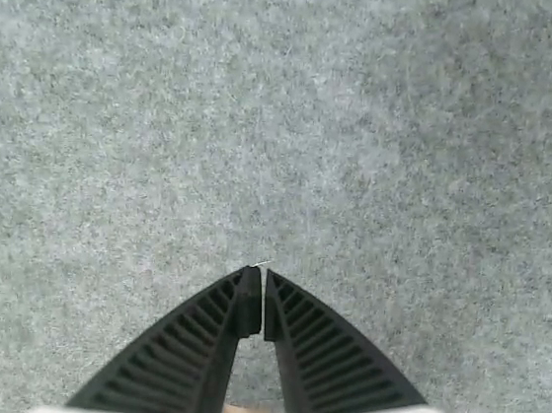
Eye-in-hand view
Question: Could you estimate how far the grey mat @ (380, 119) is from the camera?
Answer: ~9.2 inches.

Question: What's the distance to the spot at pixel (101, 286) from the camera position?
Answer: ~10.2 inches.

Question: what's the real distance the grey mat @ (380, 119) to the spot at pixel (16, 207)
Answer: ~8.0 inches.

